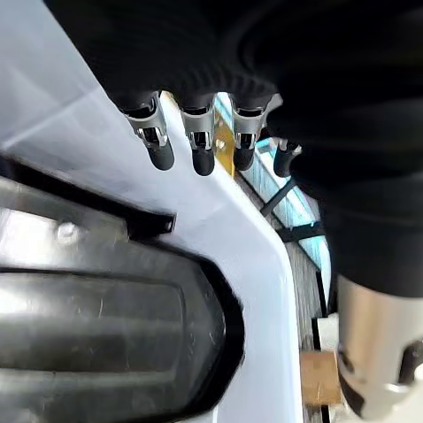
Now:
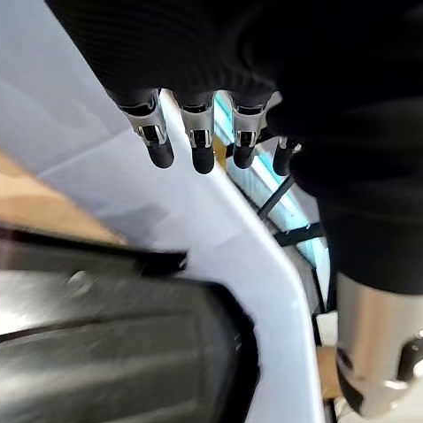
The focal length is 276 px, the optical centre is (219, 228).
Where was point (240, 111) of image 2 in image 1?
on the gripper
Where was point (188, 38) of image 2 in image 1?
on the gripper
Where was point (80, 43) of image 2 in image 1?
on the gripper
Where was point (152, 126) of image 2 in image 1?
on the gripper
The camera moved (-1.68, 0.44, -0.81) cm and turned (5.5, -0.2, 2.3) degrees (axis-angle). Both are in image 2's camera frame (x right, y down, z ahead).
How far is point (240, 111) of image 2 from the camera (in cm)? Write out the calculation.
Match in image 1: it moves with the camera, so can't triangulate
Estimated depth ≈ 14.5 cm
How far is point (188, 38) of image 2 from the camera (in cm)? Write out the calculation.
Match in image 1: it moves with the camera, so can't triangulate
Estimated depth ≈ 6.0 cm
